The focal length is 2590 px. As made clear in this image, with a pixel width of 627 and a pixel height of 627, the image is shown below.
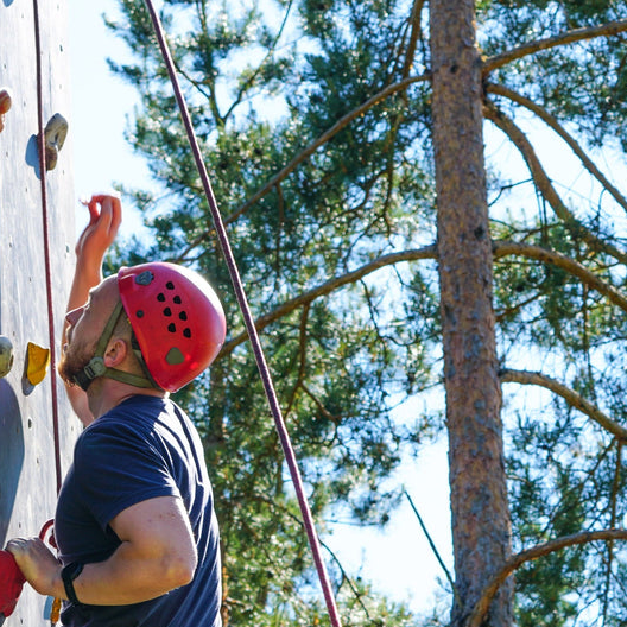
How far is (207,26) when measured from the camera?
20.5 metres

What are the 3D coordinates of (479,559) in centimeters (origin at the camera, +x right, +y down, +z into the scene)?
(64, 96, 1004)

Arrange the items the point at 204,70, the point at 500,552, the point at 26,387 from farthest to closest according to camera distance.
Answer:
1. the point at 204,70
2. the point at 500,552
3. the point at 26,387

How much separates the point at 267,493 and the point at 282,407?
1.27 m

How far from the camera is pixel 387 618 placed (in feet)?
56.5

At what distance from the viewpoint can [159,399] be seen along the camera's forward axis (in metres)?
5.06

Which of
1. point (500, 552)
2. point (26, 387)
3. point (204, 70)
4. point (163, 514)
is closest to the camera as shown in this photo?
point (163, 514)

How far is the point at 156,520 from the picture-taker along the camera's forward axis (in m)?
4.33

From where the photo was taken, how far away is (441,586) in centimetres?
1489

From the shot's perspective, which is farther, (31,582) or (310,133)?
(310,133)

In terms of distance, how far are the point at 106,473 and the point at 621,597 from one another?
7993mm

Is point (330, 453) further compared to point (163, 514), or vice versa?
point (330, 453)

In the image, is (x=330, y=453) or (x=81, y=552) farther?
(x=330, y=453)

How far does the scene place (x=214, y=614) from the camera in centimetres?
495

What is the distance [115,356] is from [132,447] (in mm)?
503

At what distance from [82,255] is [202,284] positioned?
4.27ft

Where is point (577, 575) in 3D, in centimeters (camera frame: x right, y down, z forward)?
(125, 124, 1224)

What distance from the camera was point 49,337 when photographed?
21.4ft

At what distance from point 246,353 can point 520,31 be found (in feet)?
8.14

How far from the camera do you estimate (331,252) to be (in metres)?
14.4

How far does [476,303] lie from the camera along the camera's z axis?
10903 mm

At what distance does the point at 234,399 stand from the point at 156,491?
917cm

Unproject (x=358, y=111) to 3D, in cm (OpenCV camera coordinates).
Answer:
(21, -96, 1233)
